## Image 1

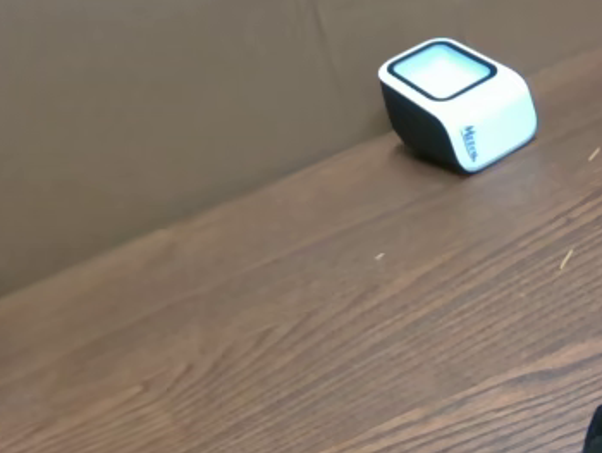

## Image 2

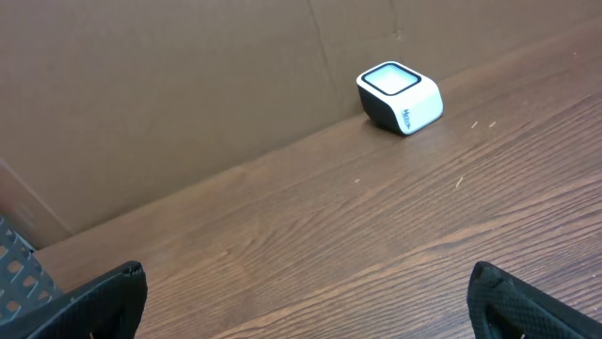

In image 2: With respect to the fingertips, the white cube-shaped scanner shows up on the right side of the frame.
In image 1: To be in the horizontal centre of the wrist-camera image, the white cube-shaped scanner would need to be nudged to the left.
